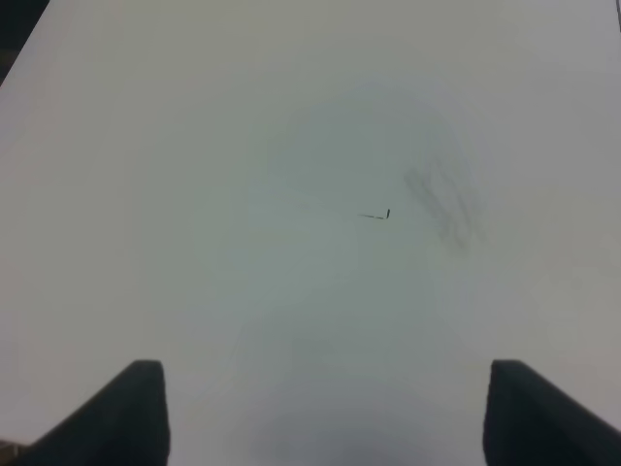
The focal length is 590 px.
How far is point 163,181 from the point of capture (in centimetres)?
41.6

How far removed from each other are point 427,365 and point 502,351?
4.7 cm

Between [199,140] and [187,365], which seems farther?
[199,140]

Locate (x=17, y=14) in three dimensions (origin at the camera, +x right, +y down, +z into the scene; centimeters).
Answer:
(-24.1, -17.8, 49.2)

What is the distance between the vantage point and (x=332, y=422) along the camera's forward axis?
0.34 m

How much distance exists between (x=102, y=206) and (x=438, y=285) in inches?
9.13

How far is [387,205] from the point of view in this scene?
16.04 inches

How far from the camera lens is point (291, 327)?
14.43 inches

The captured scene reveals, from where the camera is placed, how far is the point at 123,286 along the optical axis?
379 mm

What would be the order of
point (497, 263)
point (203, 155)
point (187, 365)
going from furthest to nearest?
1. point (203, 155)
2. point (497, 263)
3. point (187, 365)

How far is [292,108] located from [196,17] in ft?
0.40

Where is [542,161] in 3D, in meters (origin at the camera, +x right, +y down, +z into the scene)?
(0.166, -0.049, 0.423)

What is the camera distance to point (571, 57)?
468 millimetres

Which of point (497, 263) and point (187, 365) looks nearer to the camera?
point (187, 365)

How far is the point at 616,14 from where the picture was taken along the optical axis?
1.612ft

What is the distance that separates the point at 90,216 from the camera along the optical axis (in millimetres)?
402

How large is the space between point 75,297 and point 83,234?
1.76 inches

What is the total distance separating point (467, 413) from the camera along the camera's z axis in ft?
1.12

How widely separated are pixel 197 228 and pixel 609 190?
285 mm

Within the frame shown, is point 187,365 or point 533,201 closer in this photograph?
point 187,365

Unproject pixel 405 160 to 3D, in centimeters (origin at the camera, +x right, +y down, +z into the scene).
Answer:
(6.9, -5.0, 42.4)

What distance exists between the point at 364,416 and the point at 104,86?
30.9 cm

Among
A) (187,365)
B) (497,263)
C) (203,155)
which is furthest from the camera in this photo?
(203,155)
